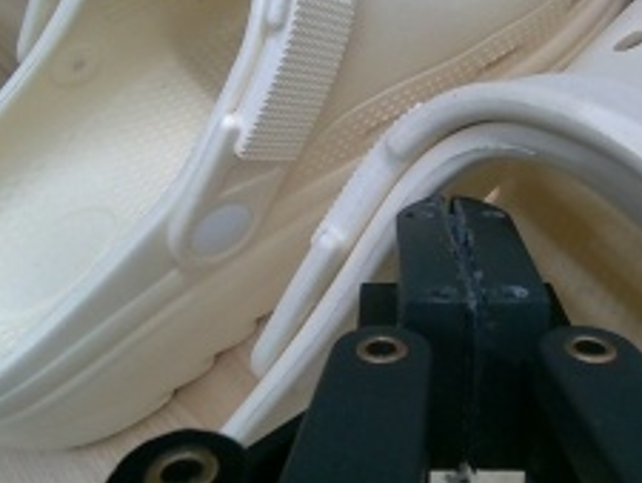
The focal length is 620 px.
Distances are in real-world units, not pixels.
* **the spot at pixel <212, 50> ↔ the spot at pixel <55, 27> distance:** 4.8 centimetres
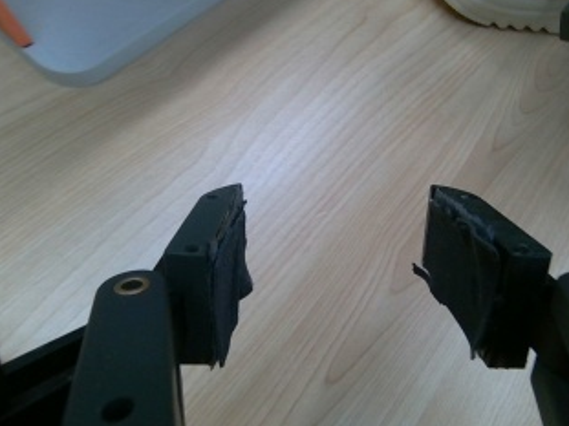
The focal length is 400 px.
* **the spot at pixel <158, 203> ↔ the spot at pixel <410, 150> distance:** 15.4 centimetres
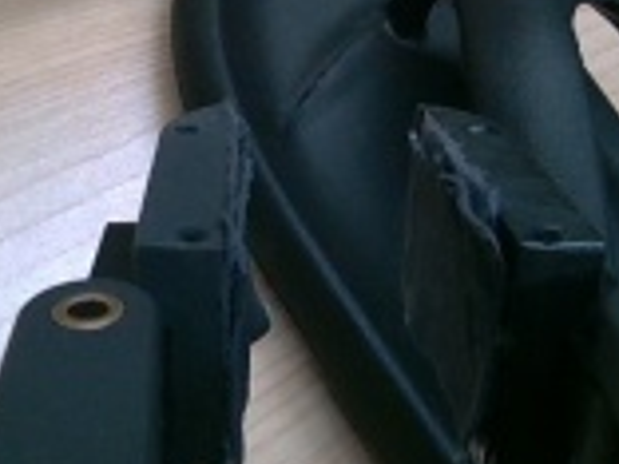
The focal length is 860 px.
* **the spot at pixel <132, 33> ↔ the spot at pixel <57, 13> distance:** 2.0 centimetres
